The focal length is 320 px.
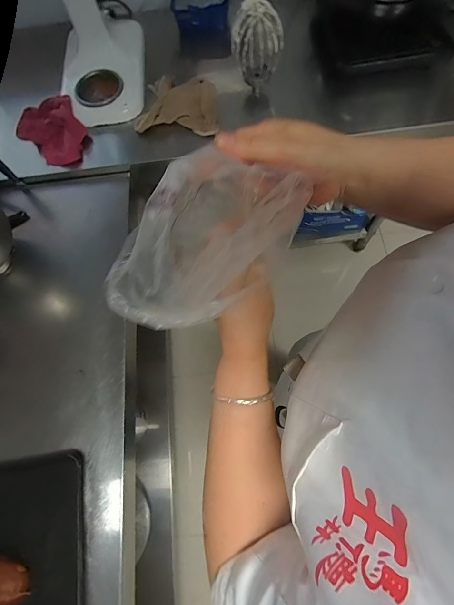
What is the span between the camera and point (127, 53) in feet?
2.89

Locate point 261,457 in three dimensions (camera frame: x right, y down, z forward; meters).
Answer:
(0.031, 0.143, 0.294)

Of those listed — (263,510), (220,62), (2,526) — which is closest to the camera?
(263,510)

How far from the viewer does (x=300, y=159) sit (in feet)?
0.85

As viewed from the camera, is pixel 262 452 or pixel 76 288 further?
pixel 76 288

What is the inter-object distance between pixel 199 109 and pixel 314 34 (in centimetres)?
47.9

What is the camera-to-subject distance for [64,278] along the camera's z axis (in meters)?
0.86

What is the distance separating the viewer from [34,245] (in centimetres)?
83.1

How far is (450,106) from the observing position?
95.7 centimetres

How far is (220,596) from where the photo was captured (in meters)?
0.26

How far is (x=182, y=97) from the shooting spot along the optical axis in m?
0.84

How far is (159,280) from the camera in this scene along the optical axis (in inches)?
8.03

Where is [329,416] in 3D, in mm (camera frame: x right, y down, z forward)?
(70, 79, 220)

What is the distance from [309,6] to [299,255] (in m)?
0.93

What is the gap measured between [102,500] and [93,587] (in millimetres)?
125

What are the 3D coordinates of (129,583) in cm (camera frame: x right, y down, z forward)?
(-17.2, 49.4, 55.9)

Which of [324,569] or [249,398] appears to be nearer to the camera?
[324,569]

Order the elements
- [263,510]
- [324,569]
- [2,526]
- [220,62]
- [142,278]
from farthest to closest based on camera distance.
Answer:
[220,62] > [2,526] > [263,510] > [142,278] > [324,569]

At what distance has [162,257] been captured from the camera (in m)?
0.21

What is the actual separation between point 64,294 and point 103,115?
490 mm

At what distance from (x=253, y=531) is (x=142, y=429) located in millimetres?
1072

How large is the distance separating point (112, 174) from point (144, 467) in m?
0.99

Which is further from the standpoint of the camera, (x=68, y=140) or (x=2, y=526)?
(x=68, y=140)
